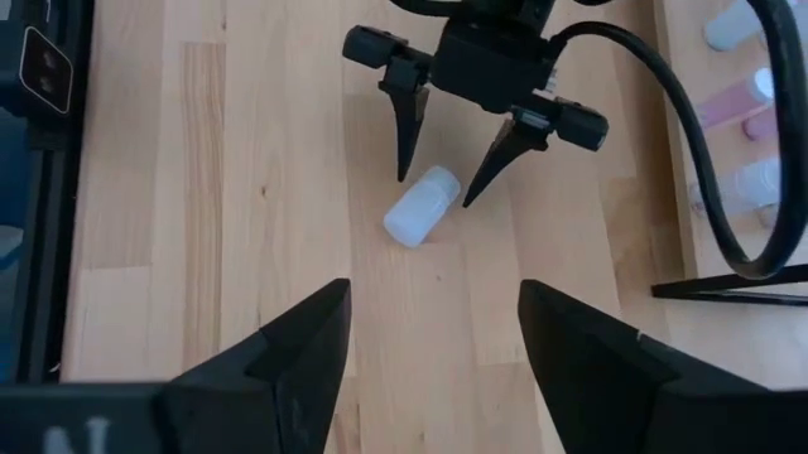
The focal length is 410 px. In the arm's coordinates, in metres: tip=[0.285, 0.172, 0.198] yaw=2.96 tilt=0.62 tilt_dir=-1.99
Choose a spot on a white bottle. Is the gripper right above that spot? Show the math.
White bottle: at (419, 208)
Going straight down, the gripper lands at: (372, 316)
Gap right in the image ≈ 0.031 m
Gap up in the image ≈ 0.080 m
Image right, in the arm's axes = (cos(yaw), sin(yaw)) = (cos(2.96), sin(2.96)) = (-0.984, 0.181)
Image up, in the arm's axes = (-sin(yaw), cos(yaw)) = (-0.181, -0.984)
Move = gap right × image right + gap up × image up = 0.031 × (-0.984, 0.181) + 0.080 × (-0.181, -0.984) = (-0.045, -0.073) m
New position = tip + move = (0.285, 0.172) + (-0.045, -0.073) = (0.240, 0.099) m
Distance to move = √((-0.045)² + (-0.073)²) = 0.086 m
Lined up (within 0.02 m)? 0.086 ≥ 0.02, so no
